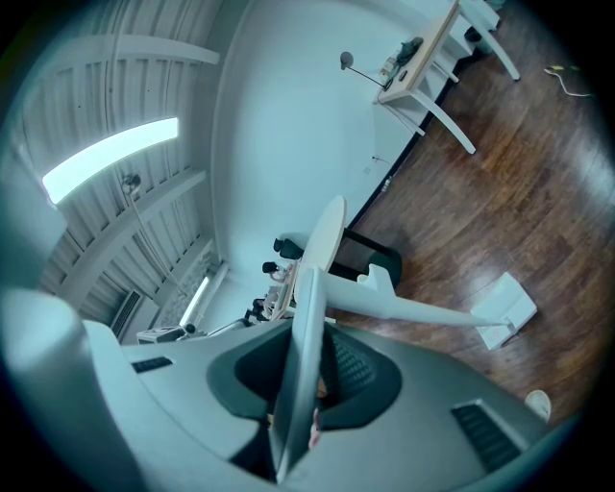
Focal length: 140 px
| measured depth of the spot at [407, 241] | 118 cm |
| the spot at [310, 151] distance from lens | 174 cm |
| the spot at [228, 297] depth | 409 cm |
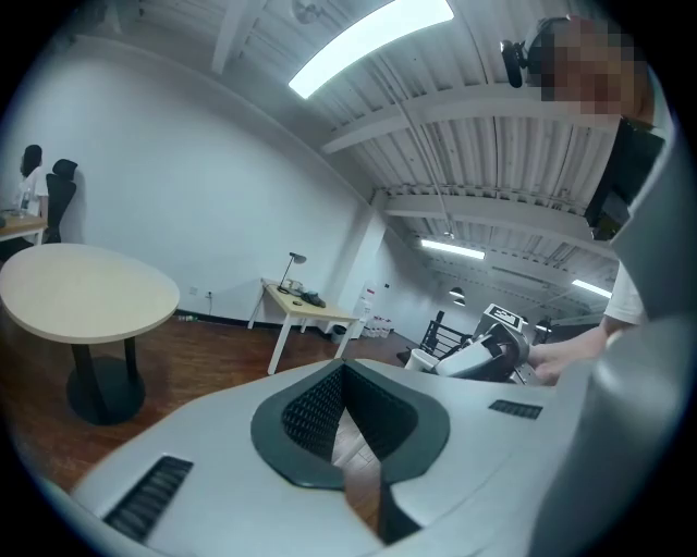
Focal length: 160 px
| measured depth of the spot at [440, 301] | 583 cm |
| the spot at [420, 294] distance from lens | 585 cm |
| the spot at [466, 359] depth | 15 cm |
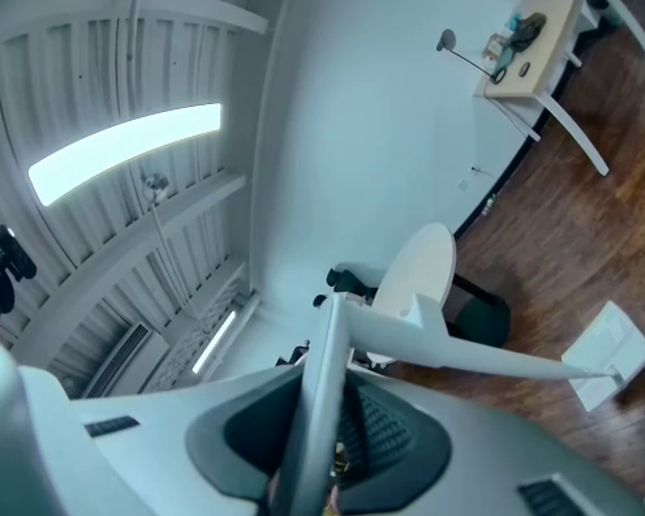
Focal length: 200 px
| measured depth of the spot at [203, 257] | 275 cm |
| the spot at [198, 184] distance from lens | 197 cm |
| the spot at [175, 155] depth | 152 cm |
